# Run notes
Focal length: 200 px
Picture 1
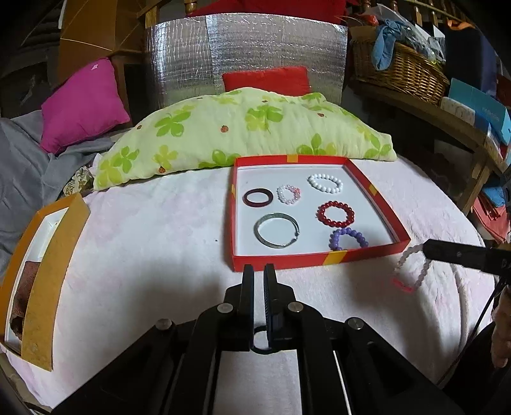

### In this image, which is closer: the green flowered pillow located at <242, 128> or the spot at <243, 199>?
It's the spot at <243, 199>.

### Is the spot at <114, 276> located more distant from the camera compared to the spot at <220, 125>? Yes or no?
No

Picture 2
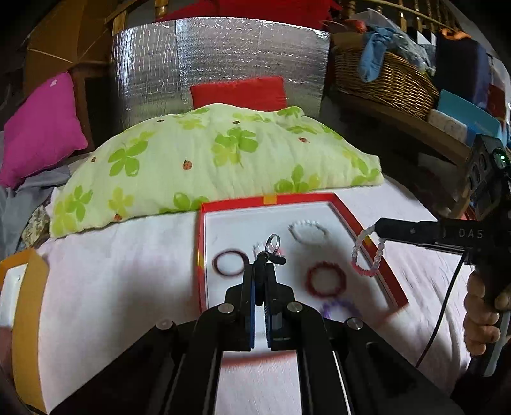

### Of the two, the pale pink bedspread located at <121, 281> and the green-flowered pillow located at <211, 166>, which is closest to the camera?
The pale pink bedspread is in front.

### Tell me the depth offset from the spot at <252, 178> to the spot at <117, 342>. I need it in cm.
Around -21.5 cm, I think.

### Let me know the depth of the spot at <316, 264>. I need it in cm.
Maybe 27.6 cm.

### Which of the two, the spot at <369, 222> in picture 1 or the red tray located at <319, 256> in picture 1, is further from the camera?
The more distant is the spot at <369, 222> in picture 1.

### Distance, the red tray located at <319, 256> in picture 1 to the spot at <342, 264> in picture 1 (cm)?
approx 4.6 cm

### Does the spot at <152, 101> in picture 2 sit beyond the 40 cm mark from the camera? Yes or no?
Yes

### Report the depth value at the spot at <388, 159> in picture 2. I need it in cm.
82.1 cm.

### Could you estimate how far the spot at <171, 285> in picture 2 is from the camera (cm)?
I'd say 24.3 cm.

